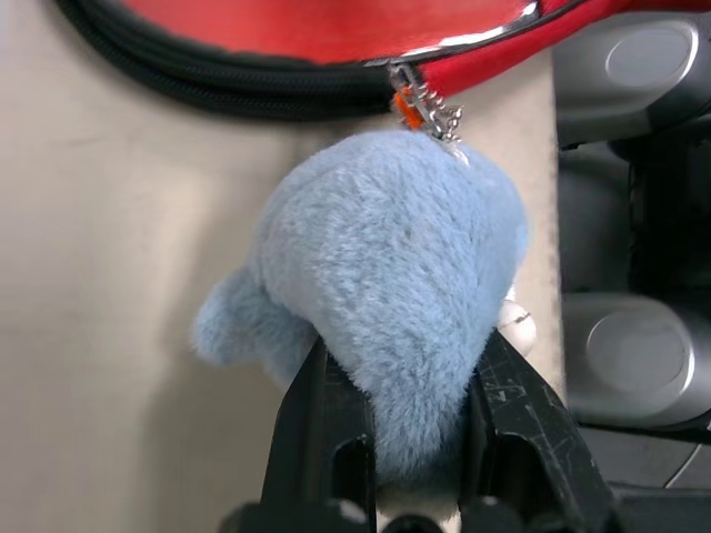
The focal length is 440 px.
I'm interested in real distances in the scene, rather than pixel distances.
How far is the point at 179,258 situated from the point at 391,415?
0.086m

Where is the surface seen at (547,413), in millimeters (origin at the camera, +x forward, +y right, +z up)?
(63, 28, -21)

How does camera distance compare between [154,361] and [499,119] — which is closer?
[154,361]

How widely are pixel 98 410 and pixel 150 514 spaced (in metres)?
0.030

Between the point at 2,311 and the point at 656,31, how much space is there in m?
0.458

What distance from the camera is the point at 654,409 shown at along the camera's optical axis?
0.977ft

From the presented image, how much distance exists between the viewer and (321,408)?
0.062m

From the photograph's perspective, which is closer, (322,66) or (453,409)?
(453,409)

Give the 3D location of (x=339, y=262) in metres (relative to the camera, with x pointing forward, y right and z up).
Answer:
(0.067, -0.002, 0.001)

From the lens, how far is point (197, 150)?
132mm

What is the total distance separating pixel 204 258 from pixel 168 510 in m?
0.067

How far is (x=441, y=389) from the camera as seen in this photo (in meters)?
0.065

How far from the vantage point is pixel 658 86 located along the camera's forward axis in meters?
0.336

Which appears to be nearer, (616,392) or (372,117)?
(372,117)

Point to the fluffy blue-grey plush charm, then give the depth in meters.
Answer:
(389,267), 0.066 meters

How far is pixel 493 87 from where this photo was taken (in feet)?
0.489

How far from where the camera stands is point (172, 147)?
5.19 inches

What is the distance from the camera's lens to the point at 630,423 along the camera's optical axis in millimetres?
319
